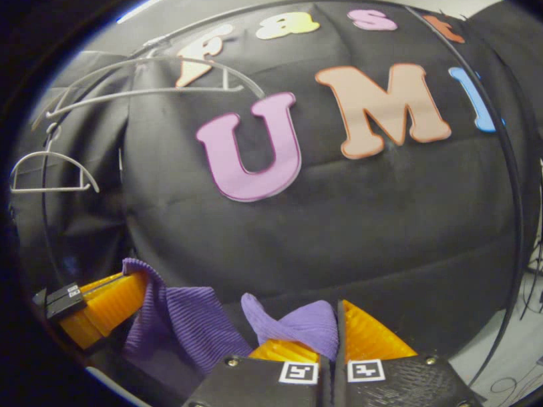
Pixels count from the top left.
Query: What distance separates the spot at pixel (270, 302) from the camera? (in centimeters)
Result: 55.0
Query: In terms of distance to the camera, which is greater: the spot at pixel (167, 133) or the spot at pixel (407, 190)?
Result: spot at pixel (167, 133)
Query: What's the z-distance of the spot at pixel (288, 123) from the camera? (in centimeters)
Result: 53.4
